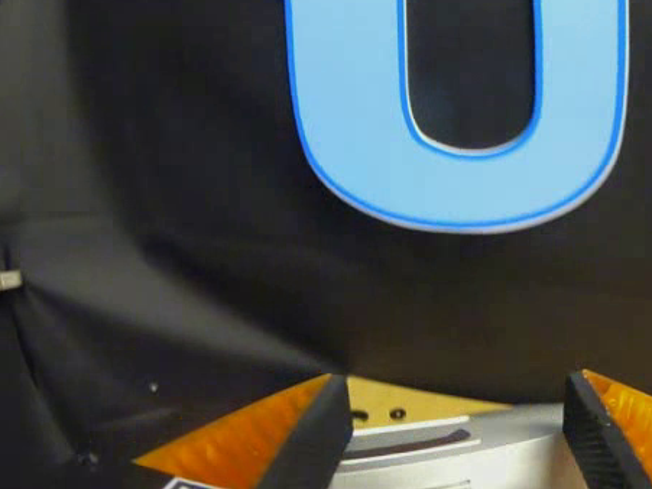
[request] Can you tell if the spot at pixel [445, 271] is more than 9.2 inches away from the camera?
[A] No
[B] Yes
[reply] B
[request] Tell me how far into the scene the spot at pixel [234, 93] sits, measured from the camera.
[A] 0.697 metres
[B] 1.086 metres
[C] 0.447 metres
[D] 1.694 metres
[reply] C
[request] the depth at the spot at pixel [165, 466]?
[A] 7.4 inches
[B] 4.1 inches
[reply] B
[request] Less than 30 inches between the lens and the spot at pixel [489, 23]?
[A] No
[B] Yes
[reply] B
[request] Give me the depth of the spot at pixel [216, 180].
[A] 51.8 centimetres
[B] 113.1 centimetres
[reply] A
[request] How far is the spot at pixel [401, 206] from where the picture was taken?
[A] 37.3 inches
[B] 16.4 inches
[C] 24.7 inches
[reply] B
